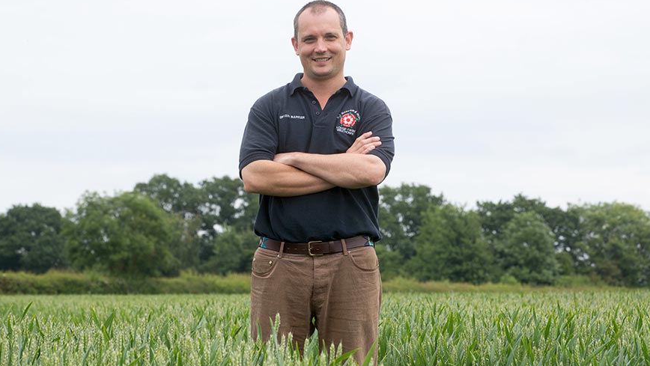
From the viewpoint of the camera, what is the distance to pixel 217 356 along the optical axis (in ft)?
12.5

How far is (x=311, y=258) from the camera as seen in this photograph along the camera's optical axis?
457cm

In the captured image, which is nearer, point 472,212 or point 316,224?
point 316,224

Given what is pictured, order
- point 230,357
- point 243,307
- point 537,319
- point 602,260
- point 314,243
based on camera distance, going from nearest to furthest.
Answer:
point 230,357
point 314,243
point 537,319
point 243,307
point 602,260

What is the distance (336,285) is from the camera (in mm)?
4619

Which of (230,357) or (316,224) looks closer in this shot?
(230,357)

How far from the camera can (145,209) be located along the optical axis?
64683 millimetres

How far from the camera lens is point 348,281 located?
15.1ft

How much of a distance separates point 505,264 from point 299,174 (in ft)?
222

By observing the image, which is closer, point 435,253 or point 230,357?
point 230,357

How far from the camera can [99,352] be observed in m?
4.08

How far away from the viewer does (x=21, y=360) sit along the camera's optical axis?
4211 mm

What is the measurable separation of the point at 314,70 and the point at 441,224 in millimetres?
59852

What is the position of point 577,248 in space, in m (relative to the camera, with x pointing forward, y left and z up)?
(76.96, -28.39, -7.32)

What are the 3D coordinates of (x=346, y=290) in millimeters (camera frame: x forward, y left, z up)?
(4623, -144, -721)

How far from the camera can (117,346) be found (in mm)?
4219

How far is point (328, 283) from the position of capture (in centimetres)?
459

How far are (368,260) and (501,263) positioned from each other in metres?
66.3

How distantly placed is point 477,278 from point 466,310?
53.4 metres

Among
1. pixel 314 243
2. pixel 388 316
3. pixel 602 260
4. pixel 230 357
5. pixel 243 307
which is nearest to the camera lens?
pixel 230 357

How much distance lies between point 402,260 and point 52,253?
40.4 meters

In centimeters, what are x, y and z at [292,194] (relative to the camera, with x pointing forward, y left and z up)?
(466, 22, -8)

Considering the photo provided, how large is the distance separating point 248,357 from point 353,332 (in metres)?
1.45
